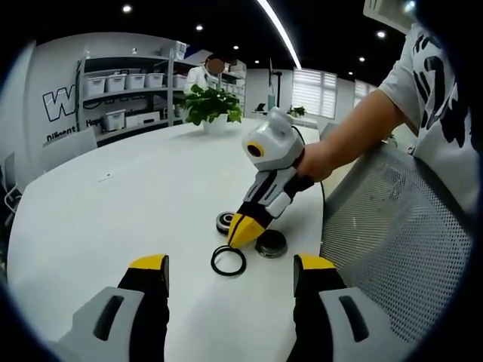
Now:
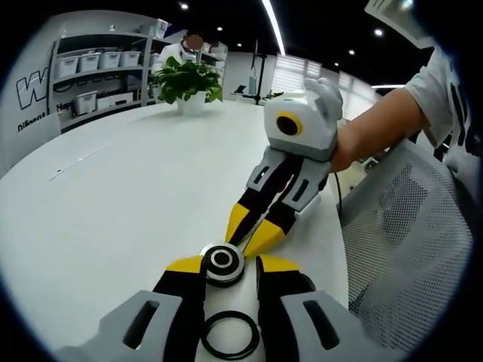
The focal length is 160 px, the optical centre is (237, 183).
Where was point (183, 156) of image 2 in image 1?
[210, 167]
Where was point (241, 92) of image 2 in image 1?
[261, 110]
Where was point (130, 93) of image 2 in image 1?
[157, 113]
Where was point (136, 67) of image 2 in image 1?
[161, 88]
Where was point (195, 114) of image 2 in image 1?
[219, 133]
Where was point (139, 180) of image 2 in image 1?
[179, 182]
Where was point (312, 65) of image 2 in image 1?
[328, 76]
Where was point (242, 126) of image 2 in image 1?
hidden
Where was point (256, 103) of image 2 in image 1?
hidden
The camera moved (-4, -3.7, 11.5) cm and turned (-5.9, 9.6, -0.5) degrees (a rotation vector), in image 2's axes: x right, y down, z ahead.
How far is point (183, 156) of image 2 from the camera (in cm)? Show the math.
Same point in image 1: (210, 167)
Lens distortion: small
With the camera's turn undone = (210, 167) rotated by (5.9, -9.6, 0.5) degrees = (181, 149)
Shift in y = 149 - 156 = -7 px, too small to triangulate
Estimated depth: about 32.8 cm
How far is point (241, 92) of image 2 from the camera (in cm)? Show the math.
Same point in image 1: (261, 110)
Lens distortion: too large to triangulate
Estimated depth: about 186.8 cm
